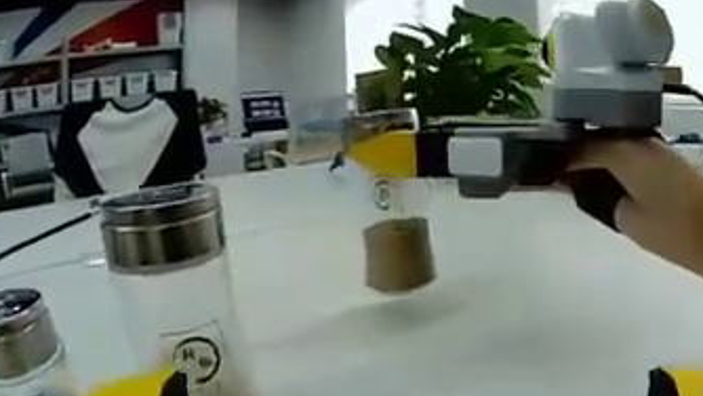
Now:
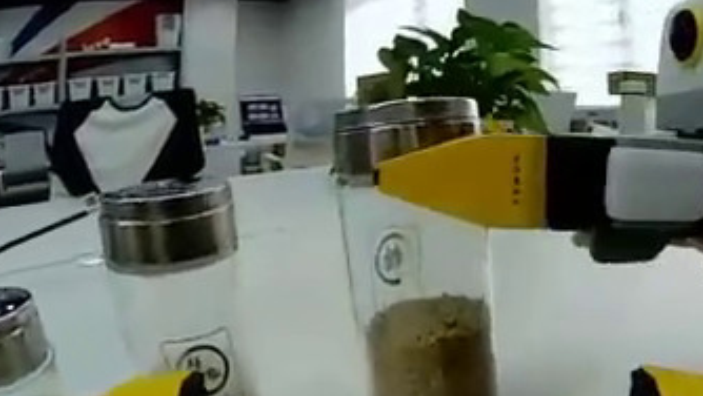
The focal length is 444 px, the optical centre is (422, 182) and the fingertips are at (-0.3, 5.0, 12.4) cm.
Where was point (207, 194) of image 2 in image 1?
[197, 201]
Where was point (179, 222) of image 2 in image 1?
[173, 227]
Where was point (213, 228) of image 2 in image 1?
[204, 232]
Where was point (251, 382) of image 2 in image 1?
[245, 368]
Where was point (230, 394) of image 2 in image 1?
[221, 382]
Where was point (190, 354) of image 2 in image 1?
[184, 346]
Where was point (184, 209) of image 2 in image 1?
[177, 215]
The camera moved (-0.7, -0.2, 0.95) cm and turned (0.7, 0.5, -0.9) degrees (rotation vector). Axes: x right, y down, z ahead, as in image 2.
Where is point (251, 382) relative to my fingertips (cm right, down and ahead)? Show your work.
In image 1: (245, 368)
Lens distortion: too large to triangulate
Estimated depth: about 15.3 cm
Right of the camera: about -6.8 cm
Down from the camera: about 7.9 cm
From the fingertips = (right, down, depth) - fingertips = (-6.8, 7.9, 15.3) - (-0.3, 5.0, 12.4) = (-6.5, 2.9, 2.9) cm
Would the fingertips close on that exact spot? no
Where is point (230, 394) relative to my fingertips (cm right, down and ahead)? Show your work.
In image 1: (221, 382)
Lens distortion: too large to triangulate
Estimated depth: about 14.1 cm
Right of the camera: about -7.2 cm
Down from the camera: about 7.9 cm
From the fingertips = (right, down, depth) - fingertips = (-7.2, 7.9, 14.1) - (-0.3, 5.0, 12.4) = (-6.9, 2.9, 1.7) cm
Would the fingertips close on that exact spot? no
